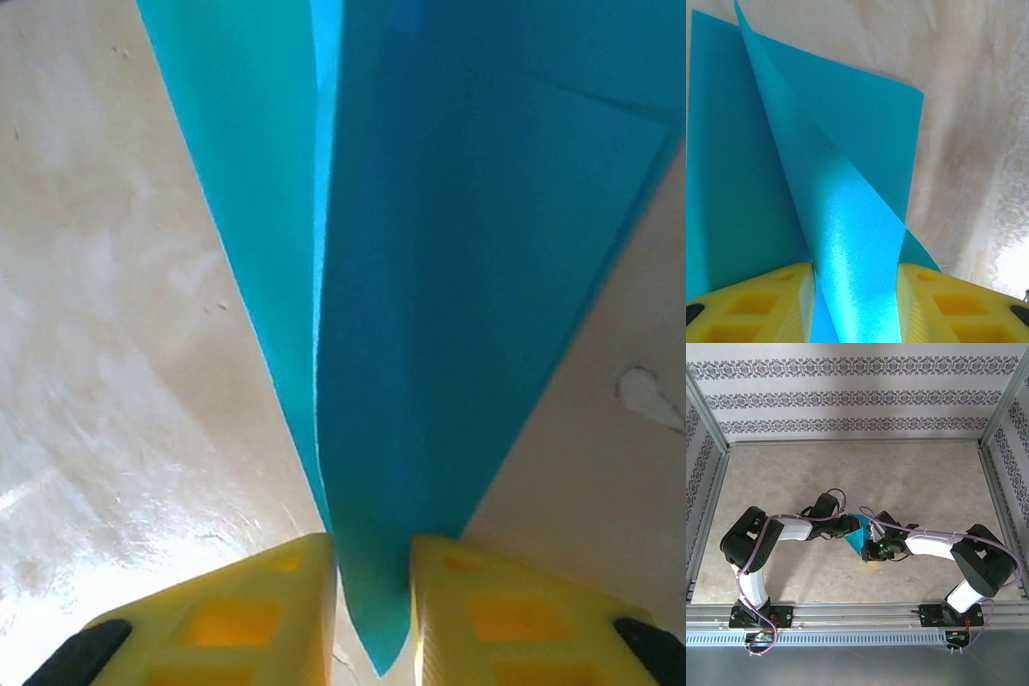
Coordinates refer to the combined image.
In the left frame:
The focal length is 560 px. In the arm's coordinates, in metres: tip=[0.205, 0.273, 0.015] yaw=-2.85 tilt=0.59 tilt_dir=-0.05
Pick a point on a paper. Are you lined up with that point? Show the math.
Paper: at (485, 214)
Going straight down, the gripper lands at: (385, 550)
Gap right in the picture: about 0.015 m
Gap up in the picture: about 0.056 m
Picture right, in the arm's axes = (cos(yaw), sin(yaw)) = (cos(-2.85), sin(-2.85)) = (-0.958, -0.287)
Picture up, in the arm's axes = (-sin(yaw), cos(yaw)) = (0.287, -0.958)
Move = gap right * picture right + gap up * picture up = 0.015 * (-0.958, -0.287) + 0.056 * (0.287, -0.958) = (0.002, -0.058) m
Target = tip + move = (0.205, 0.273) + (0.002, -0.058) = (0.207, 0.215) m
Length of the move = sqrt(0.002^2 + (-0.058)^2) = 0.058 m
Lined up (within 0.02 m)? 0.058 >= 0.02, so no
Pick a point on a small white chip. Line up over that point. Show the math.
Small white chip: at (649, 400)
Going straight down, the gripper lands at: (385, 550)
Gap right in the picture: about 0.036 m
Gap up in the picture: about 0.033 m
Picture right, in the arm's axes = (cos(yaw), sin(yaw)) = (cos(-2.85), sin(-2.85)) = (-0.958, -0.287)
Picture up, in the arm's axes = (-sin(yaw), cos(yaw)) = (0.287, -0.958)
Move = gap right * picture right + gap up * picture up = 0.036 * (-0.958, -0.287) + 0.033 * (0.287, -0.958) = (-0.025, -0.042) m
Target = tip + move = (0.205, 0.273) + (-0.025, -0.042) = (0.180, 0.231) m
Length of the move = sqrt((-0.025)^2 + (-0.042)^2) = 0.049 m
Lined up to begin with (within 0.02 m)? 0.049 >= 0.02, so no
